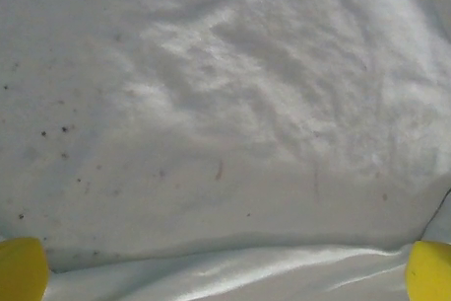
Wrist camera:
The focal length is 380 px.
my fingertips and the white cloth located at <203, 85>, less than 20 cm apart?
yep
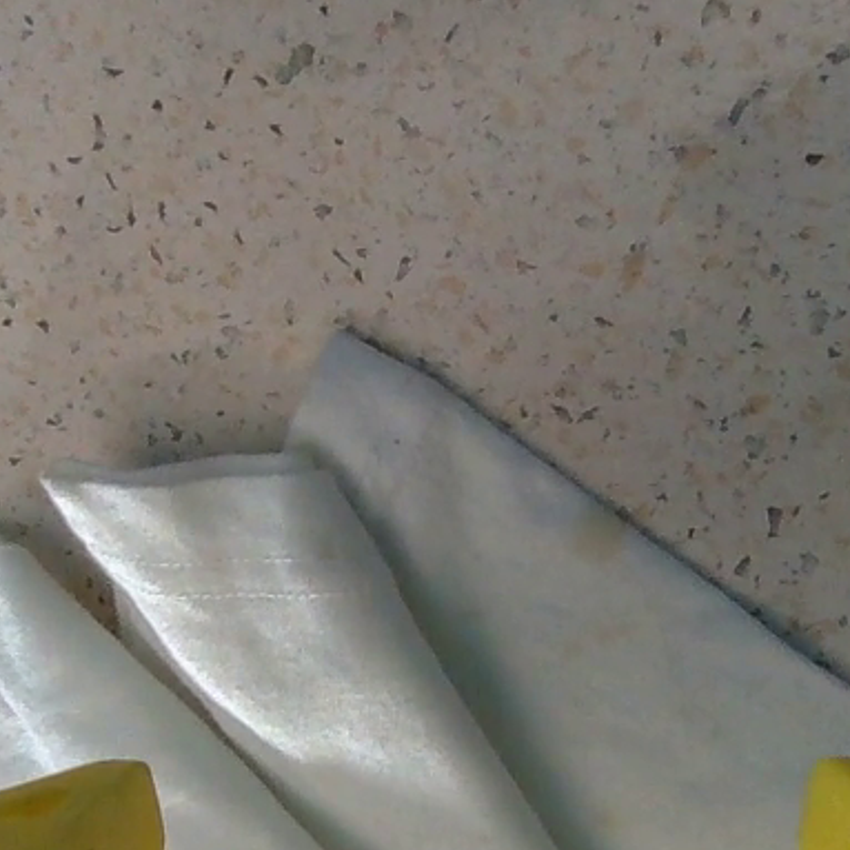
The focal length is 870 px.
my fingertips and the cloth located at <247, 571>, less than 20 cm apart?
yep
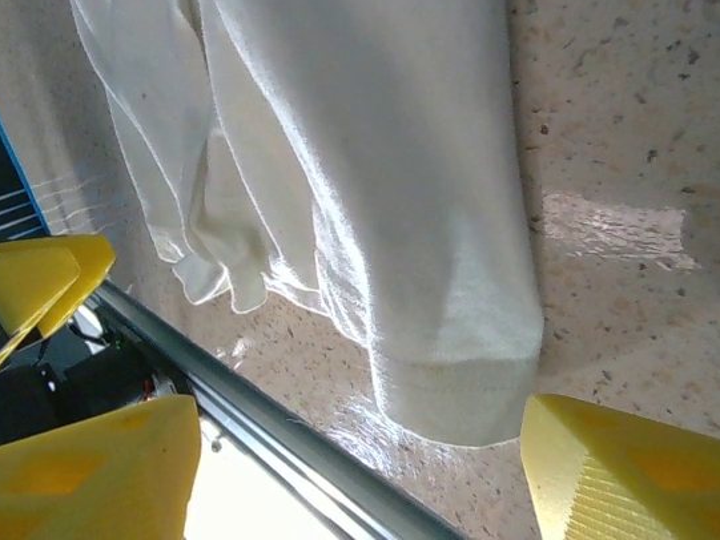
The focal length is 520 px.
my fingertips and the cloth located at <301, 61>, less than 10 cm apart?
yep
